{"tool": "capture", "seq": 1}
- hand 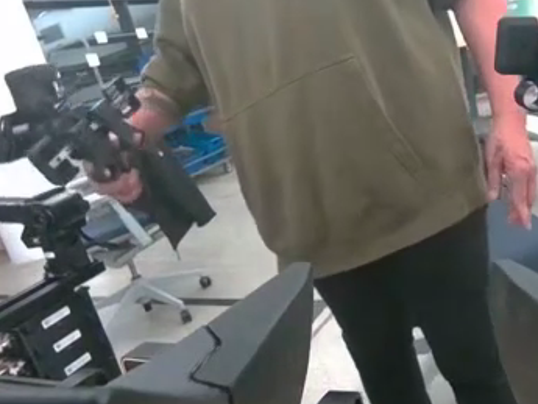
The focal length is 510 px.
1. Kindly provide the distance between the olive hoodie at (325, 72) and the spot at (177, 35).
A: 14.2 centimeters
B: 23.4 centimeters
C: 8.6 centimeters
B
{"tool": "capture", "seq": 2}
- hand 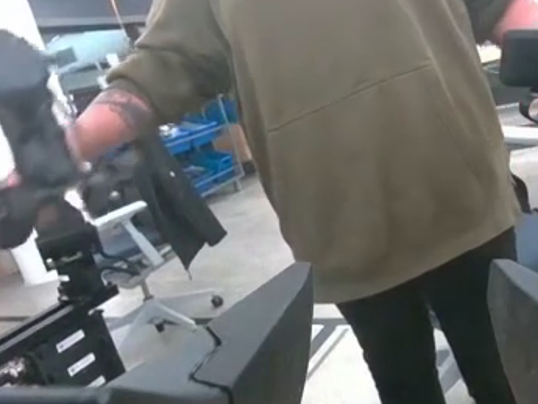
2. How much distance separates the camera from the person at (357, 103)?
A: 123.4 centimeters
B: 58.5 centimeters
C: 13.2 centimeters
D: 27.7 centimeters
B
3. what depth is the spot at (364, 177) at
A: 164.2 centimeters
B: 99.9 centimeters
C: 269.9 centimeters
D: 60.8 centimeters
D
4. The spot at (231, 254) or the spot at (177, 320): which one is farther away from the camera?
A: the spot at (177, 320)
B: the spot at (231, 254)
B
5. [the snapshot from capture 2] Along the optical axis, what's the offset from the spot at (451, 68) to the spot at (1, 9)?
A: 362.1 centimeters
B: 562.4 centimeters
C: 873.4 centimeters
A
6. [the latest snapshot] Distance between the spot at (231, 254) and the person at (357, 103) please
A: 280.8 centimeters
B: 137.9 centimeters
A
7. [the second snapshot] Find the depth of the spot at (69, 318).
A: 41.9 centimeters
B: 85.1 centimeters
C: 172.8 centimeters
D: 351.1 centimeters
B
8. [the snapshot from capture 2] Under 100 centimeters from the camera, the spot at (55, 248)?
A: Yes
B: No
A
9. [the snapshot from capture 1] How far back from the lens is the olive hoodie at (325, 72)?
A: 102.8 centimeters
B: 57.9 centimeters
B
